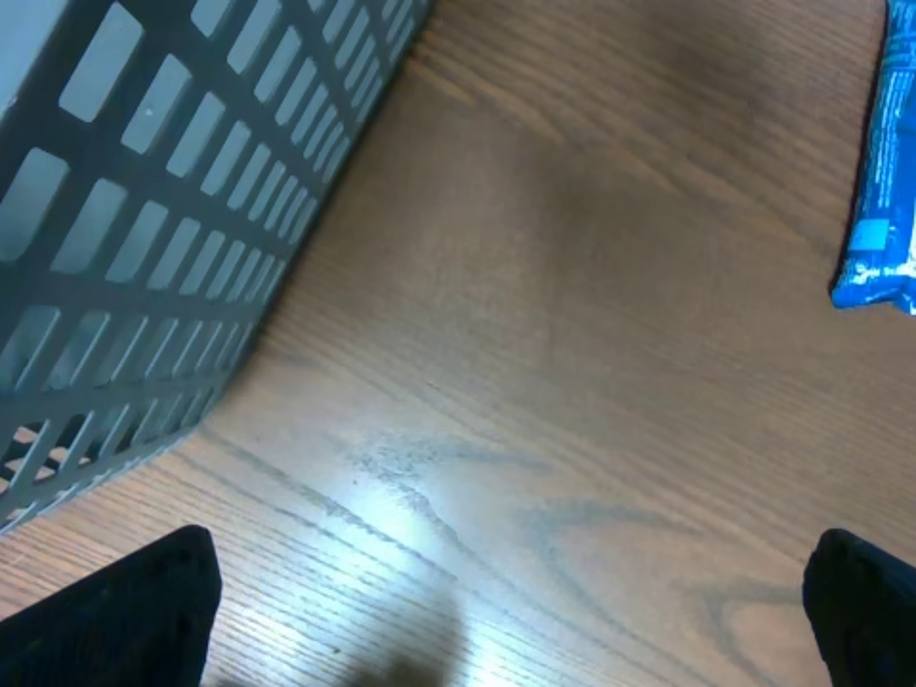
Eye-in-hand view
Prompt: How much do the fingers need to go left or right to get in line with the blue bar at pixel column 911, row 155 in centimetres? Roughly is fine. Write numbers in words.
Response: right: twenty-three centimetres

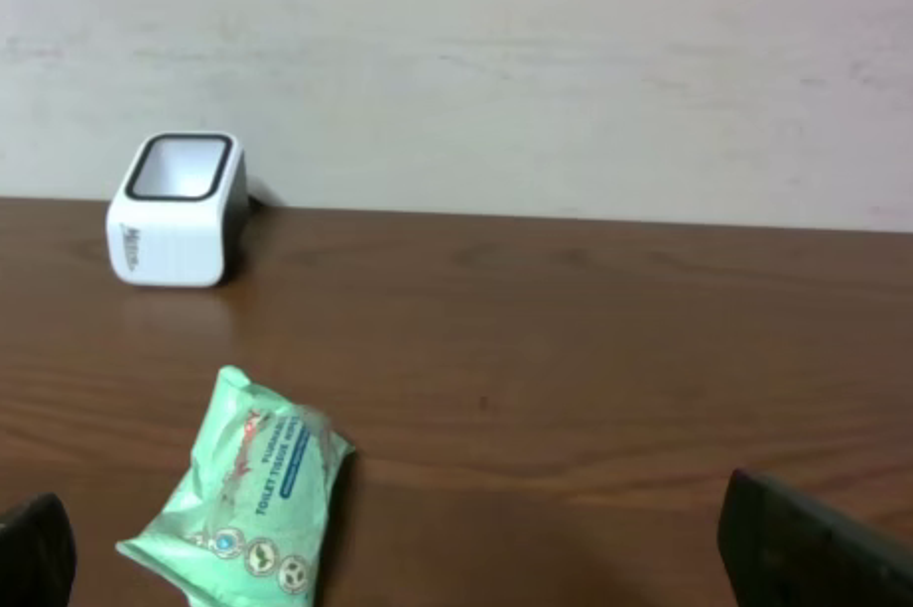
Prompt: How much do the fingers need to go left or right to get in line with the packet in centimetres? Roughly is fine. Write numbers in words.
Response: left: six centimetres

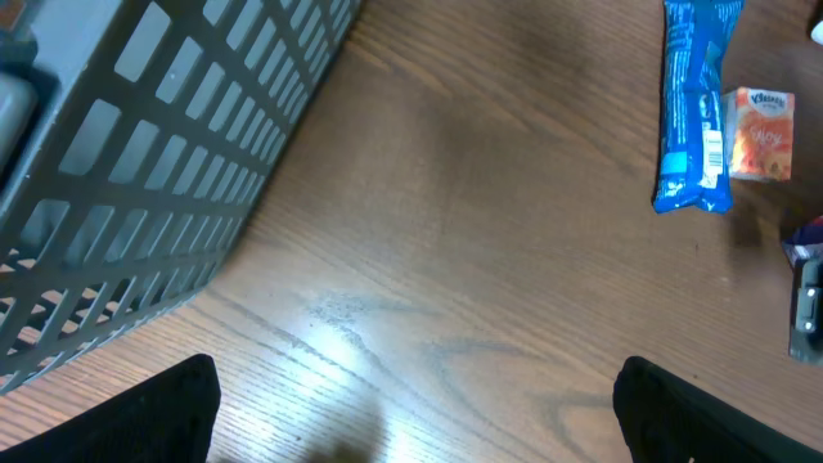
Prompt: How much do the fingers need to go left or right to get in line with the blue packet at pixel column 695, row 117 in centimetres? Roughly is fine. Write numbers in words.
Response: right: twenty-four centimetres

